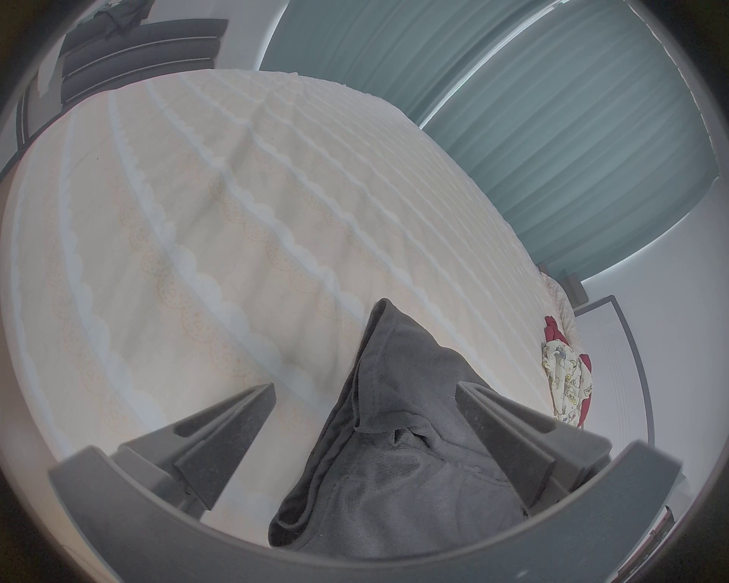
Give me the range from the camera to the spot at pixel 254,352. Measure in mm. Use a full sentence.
The spot at pixel 254,352 is at a depth of 112 mm.
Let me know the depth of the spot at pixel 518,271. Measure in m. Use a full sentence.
The z-distance from the camera to the spot at pixel 518,271 is 0.603 m.
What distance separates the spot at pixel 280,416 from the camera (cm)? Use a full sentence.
The camera is separated from the spot at pixel 280,416 by 10.3 cm.
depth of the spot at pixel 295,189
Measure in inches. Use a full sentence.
The distance from the camera to the spot at pixel 295,189 is 7.5 in.
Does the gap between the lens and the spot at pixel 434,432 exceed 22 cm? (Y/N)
N
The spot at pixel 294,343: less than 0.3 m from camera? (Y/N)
Y
